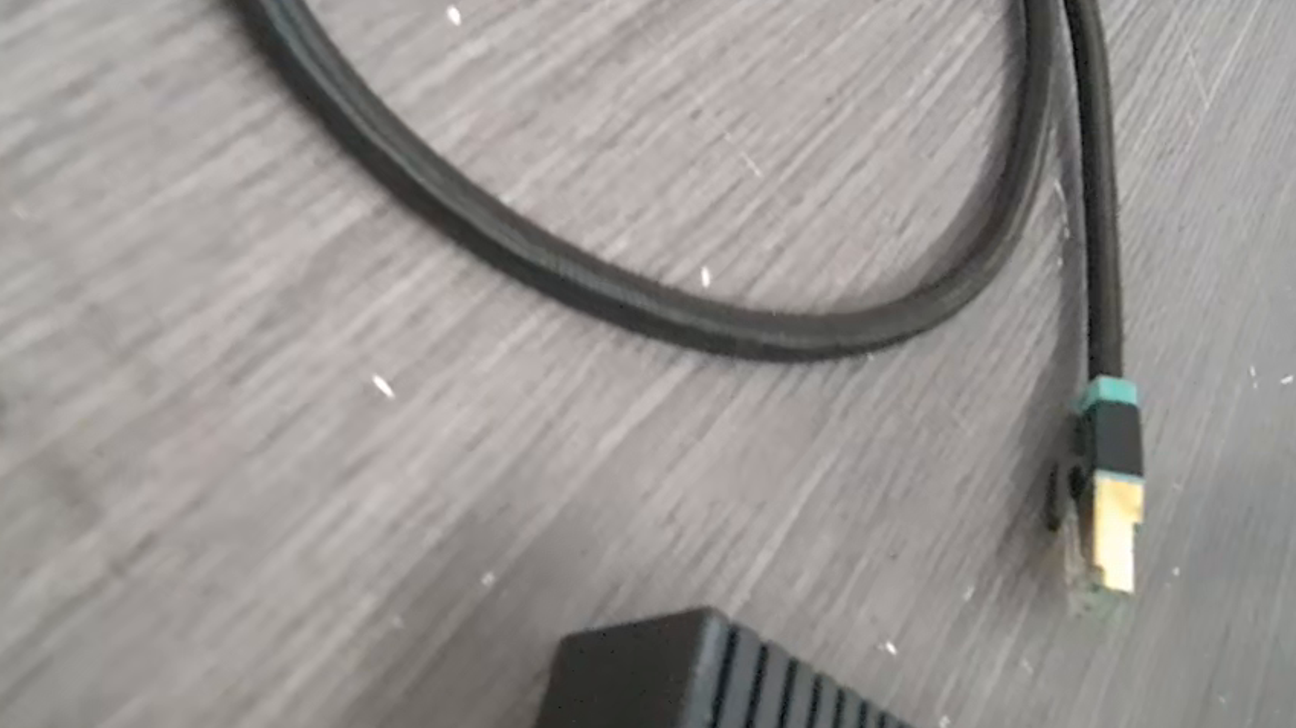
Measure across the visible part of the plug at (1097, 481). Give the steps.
Physical size ≈ 4.1 cm
Opposite edges: (1097, 377), (1097, 602)
Size in the image = 602 − 377 = 225 px
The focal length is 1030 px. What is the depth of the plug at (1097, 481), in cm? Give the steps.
Depth = focal length × physical size ÷ size in the image = 1030 × 4.1 ÷ 225 = 18.8 cm
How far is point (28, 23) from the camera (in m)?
0.103
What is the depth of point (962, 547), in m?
0.168
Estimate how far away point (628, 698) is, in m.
0.104
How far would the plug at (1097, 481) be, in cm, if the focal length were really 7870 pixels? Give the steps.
Depth = focal length × physical size ÷ size in the image = 7870 × 4.1 ÷ 225 = 143.4 cm
